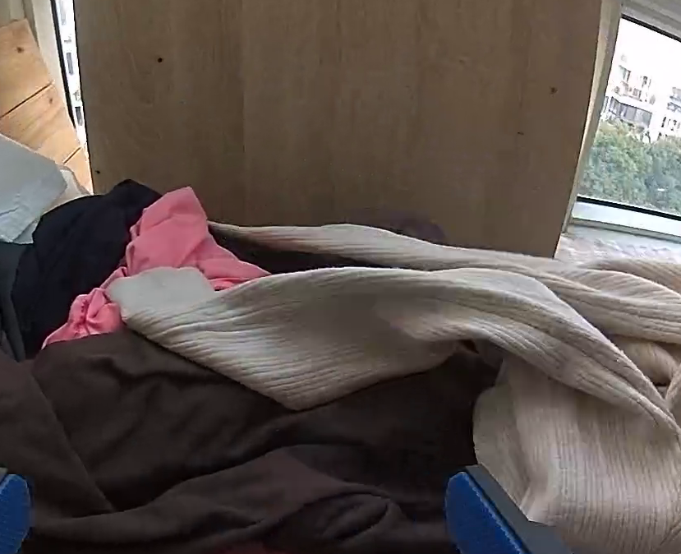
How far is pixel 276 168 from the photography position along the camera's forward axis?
1.754 feet

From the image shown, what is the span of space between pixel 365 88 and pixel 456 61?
0.332ft

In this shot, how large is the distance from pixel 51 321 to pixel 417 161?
402 millimetres

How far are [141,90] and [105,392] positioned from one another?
1.154 feet

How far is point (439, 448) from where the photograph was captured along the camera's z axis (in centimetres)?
28.7

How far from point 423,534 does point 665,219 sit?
0.76m

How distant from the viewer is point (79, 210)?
0.35m

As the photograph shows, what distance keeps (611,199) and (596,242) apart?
4.33 inches

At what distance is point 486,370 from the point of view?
31.7 cm

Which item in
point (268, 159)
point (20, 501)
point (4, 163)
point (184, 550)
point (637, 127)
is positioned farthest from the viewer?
point (637, 127)

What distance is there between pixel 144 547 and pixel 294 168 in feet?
1.35

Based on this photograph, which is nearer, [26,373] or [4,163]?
[26,373]

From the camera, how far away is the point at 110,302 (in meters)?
0.30

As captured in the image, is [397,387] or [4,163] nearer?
[397,387]

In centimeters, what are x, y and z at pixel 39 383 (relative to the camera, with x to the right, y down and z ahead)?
(-16.7, 5.8, 24.1)

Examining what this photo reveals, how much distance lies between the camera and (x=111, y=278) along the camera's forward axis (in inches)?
12.42

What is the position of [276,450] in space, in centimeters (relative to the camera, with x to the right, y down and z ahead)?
(-3.3, 9.5, 26.4)

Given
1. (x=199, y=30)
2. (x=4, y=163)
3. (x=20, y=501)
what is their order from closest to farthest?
(x=20, y=501) < (x=4, y=163) < (x=199, y=30)

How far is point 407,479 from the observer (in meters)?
0.27

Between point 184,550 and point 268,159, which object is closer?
point 184,550

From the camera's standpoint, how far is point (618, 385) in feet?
0.74

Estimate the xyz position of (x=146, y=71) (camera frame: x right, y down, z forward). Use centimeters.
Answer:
(-19.0, -21.8, 46.5)

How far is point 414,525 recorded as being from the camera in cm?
24.2
